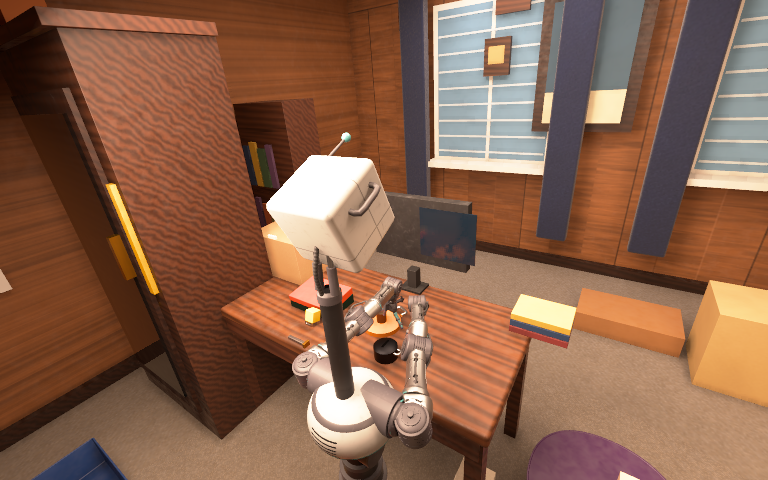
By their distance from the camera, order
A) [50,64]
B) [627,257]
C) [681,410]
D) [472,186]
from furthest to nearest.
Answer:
1. [472,186]
2. [627,257]
3. [681,410]
4. [50,64]

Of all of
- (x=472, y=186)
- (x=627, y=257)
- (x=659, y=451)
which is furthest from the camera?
(x=472, y=186)

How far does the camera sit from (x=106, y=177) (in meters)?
1.340

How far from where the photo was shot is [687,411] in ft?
6.076

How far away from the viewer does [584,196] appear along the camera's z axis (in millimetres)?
3054

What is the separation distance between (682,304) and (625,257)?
0.550 m

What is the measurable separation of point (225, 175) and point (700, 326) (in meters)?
2.803

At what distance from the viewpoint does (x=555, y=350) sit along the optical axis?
7.614 ft

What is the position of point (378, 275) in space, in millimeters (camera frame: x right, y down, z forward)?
(-31, 199, 1931)

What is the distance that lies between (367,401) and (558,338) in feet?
2.766

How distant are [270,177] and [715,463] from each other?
3.056 metres

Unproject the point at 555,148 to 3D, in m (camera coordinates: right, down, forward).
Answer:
(1.353, -0.722, 2.722)

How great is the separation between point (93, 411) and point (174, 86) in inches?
81.43

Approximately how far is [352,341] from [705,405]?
1986mm

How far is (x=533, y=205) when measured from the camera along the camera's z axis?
3.329 m

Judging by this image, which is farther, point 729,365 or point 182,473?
point 729,365

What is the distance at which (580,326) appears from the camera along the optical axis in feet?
8.088

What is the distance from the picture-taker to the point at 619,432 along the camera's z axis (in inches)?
69.82

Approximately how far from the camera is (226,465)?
5.786 ft

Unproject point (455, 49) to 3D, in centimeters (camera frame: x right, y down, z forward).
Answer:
(63.2, -168.3, 304.8)

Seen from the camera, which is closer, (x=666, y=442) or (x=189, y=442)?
(x=666, y=442)

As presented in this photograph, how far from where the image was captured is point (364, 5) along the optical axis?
3497 mm

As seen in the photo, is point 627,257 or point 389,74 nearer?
point 627,257
